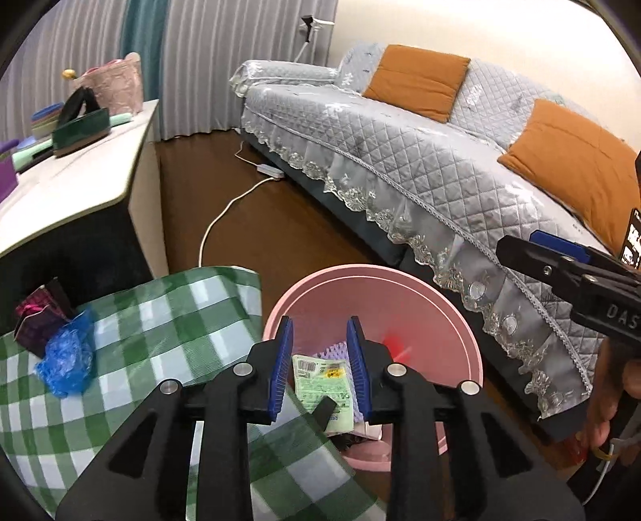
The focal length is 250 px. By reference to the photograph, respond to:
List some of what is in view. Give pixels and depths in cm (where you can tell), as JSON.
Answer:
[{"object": "crumpled blue wrapper", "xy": [66, 356]}, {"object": "dark pink-black packet", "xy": [40, 316]}, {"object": "cloth", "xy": [160, 320], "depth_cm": 18.1}]

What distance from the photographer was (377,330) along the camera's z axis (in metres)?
0.38

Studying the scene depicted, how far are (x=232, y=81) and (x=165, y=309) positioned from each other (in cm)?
163.6

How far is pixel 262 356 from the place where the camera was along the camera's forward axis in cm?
8.7

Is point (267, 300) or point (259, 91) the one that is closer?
point (267, 300)

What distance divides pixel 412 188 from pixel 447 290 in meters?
0.26

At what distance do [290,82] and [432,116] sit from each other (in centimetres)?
93.2

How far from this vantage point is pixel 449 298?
55.1 centimetres

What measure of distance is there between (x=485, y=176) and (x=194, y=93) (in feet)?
6.52

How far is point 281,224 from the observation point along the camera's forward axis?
85.0cm

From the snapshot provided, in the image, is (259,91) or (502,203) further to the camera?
(259,91)

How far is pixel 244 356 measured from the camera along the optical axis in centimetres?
17.4

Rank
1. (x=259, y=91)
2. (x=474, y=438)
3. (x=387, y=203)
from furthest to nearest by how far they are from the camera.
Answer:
(x=259, y=91), (x=387, y=203), (x=474, y=438)

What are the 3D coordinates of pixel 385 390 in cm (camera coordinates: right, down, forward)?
(2.1, 4.2, 7.0)

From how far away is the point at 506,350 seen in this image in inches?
15.06

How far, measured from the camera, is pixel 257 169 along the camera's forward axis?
1.15 metres

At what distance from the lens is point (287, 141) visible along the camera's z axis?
0.92 meters

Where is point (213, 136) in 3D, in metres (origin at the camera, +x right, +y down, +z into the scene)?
(-0.834, -0.975, 1.619)
